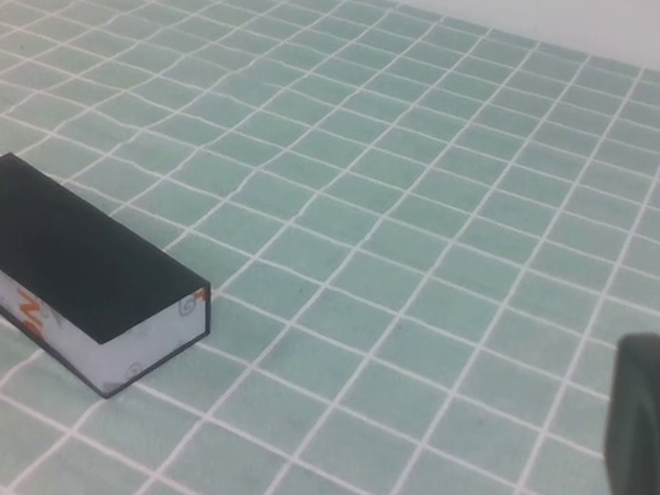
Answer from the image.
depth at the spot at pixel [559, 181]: 62.4 cm.
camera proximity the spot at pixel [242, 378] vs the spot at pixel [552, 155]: The spot at pixel [242, 378].
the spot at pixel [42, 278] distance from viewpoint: 43.8 cm.
